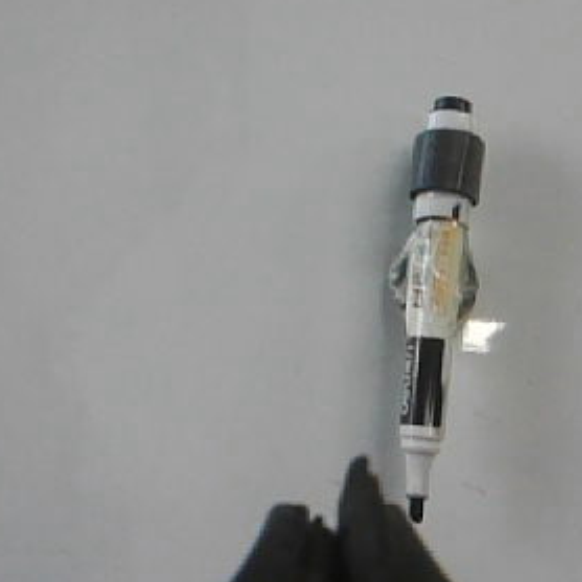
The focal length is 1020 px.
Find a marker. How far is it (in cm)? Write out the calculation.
Position in the image: (434, 279)
Opposite edges: (423, 508), (443, 98)
Apparent span = sqrt((443 - 423)**2 + (508 - 98)**2) = 410 px
Real span ~ 13.5 cm
Distance = focal length * real span / apparent span = 1020 * 13.5 / 410 = 33.6 cm
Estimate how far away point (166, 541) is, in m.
0.355
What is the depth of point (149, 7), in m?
0.372
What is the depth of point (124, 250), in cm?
36.4
